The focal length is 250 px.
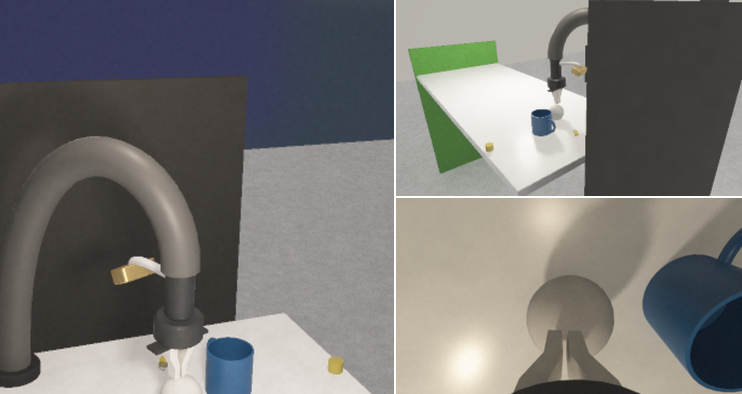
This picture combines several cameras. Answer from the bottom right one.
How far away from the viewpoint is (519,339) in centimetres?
23.4

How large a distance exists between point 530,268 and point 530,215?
0.136 ft

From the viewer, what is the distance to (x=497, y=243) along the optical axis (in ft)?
0.65

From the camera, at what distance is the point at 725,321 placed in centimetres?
23.0

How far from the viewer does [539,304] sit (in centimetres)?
16.9

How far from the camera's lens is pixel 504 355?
0.24 metres

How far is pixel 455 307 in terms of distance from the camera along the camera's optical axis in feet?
0.71

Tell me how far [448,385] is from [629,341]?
0.19 meters

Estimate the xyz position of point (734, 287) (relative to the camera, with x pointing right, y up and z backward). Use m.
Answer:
(0.096, 0.005, -0.155)

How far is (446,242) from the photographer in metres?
0.19

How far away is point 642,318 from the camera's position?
23.7cm

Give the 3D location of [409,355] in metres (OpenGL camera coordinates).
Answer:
(-0.157, -0.058, -0.229)

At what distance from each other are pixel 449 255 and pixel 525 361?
12.2 cm

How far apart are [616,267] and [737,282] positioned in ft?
0.28

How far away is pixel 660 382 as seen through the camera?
27.0 centimetres

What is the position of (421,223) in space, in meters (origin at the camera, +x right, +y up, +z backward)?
(-0.114, 0.056, -0.187)
